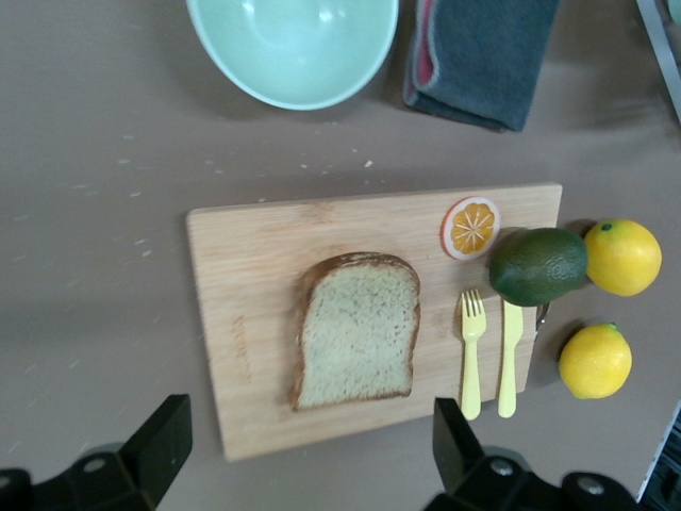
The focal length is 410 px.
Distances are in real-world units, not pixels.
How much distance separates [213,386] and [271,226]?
0.151 m

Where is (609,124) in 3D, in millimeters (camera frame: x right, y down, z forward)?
(252, -126, 386)

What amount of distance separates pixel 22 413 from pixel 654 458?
2.649 ft

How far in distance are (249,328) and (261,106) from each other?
17.4 centimetres

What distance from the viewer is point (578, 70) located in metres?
0.357

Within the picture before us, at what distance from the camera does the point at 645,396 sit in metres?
0.558

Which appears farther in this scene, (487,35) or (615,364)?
(615,364)

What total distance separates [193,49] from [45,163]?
0.407ft

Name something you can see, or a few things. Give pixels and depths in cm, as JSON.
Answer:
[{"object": "wooden cutting board", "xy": [246, 278], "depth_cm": 32.4}]

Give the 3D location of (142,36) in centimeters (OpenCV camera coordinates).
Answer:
(-12.9, -14.2, 26.2)

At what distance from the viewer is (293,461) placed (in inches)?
16.57

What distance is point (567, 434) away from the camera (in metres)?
0.538

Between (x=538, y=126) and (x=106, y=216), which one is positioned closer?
(x=106, y=216)

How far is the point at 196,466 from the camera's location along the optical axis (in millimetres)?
388

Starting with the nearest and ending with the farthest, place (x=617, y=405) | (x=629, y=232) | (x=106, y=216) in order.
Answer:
1. (x=106, y=216)
2. (x=629, y=232)
3. (x=617, y=405)

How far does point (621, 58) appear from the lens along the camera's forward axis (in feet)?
1.197

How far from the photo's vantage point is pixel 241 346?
0.344m

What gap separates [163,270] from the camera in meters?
0.317
